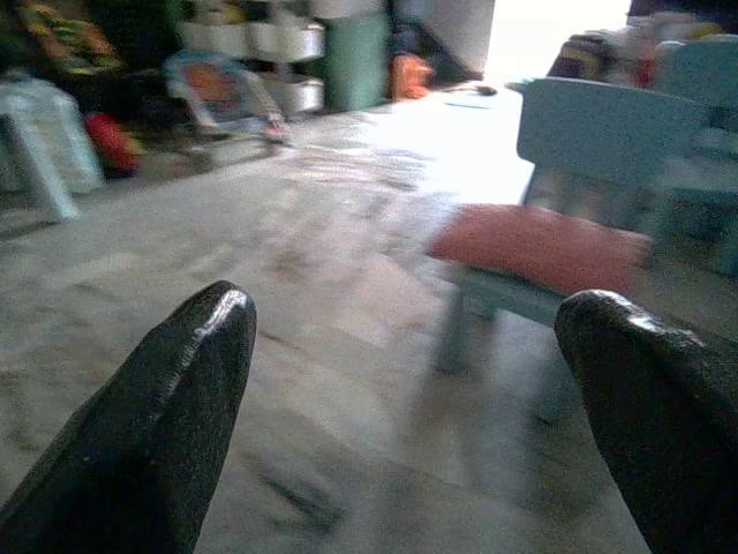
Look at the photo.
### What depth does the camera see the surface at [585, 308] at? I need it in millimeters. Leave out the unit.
94

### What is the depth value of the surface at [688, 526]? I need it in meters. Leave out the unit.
0.067

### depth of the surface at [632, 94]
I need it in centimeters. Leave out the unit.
95.4

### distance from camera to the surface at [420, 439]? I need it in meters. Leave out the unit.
1.009

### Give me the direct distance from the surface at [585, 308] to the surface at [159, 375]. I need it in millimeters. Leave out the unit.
78

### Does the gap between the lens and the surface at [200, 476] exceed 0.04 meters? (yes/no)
yes

